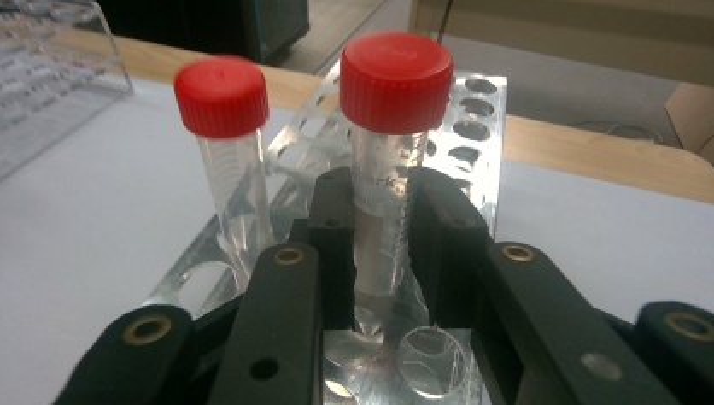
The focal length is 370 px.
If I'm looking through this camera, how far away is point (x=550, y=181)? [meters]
0.273 meters, roughly.
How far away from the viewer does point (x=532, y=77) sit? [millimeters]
Roughly 1864 millimeters.
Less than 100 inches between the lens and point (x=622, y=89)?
yes
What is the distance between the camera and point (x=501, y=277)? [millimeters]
It's about 66 millimeters away.
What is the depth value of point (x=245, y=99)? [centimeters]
That's 8.4 centimeters.
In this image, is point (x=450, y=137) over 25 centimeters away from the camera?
no
